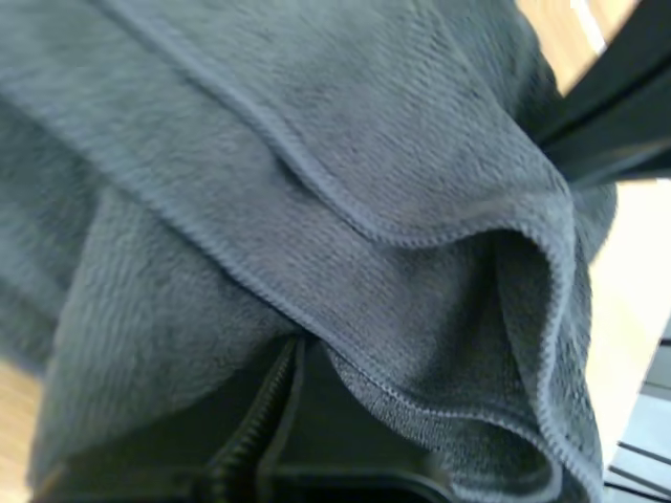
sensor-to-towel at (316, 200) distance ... 123 millimetres
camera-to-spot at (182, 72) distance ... 111 millimetres
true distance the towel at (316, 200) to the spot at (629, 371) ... 211 millimetres
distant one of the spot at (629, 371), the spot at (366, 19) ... the spot at (629, 371)
